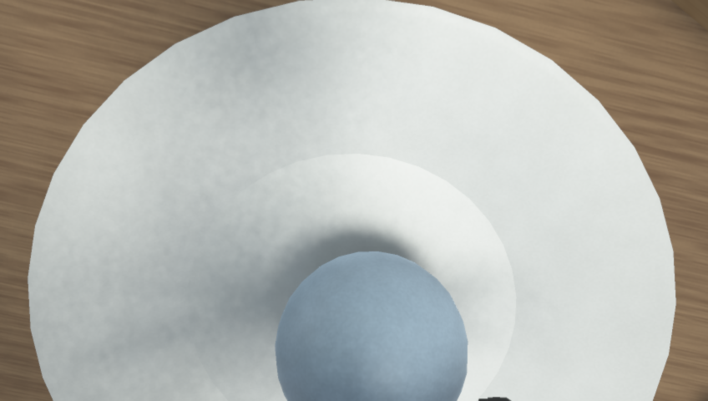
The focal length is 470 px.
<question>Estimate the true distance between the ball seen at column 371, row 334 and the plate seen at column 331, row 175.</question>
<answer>54 mm.</answer>
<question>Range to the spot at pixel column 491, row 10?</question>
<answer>132 mm.</answer>
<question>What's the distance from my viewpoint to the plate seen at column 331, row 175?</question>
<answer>140 mm.</answer>
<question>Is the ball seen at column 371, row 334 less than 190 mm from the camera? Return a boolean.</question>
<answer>True</answer>
